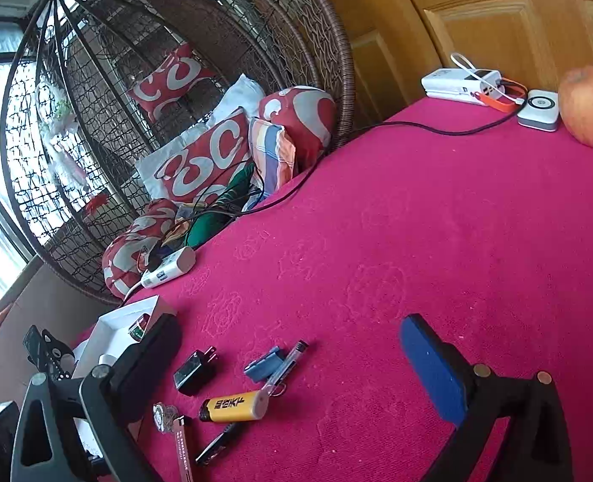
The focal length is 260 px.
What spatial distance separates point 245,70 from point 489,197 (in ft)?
3.02

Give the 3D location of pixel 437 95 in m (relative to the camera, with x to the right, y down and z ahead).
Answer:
(0.254, -0.260, 0.365)

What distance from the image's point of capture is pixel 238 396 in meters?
0.17

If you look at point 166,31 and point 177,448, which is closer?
point 177,448

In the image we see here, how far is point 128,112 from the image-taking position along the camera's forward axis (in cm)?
80.5

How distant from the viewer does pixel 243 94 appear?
798mm

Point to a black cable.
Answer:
[424, 127]

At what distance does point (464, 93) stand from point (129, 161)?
1.10m

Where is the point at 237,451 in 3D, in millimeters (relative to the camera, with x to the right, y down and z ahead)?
(-45, 165, 152)

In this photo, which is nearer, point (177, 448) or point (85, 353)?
point (177, 448)

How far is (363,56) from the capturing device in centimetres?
54.9

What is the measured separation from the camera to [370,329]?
18.1 centimetres

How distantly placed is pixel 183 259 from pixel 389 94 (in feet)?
2.08

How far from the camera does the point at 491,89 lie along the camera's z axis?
0.25 meters

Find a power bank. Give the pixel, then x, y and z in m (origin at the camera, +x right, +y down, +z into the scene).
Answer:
(458, 84), at (0.258, -0.246, 0.297)

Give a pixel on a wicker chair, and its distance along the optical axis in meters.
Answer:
[209,58], 0.777 meters

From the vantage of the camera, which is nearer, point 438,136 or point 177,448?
point 177,448

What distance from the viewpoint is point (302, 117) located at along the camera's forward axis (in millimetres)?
408

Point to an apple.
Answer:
[587,107]

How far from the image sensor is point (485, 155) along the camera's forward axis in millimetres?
222

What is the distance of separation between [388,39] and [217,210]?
56.0 cm
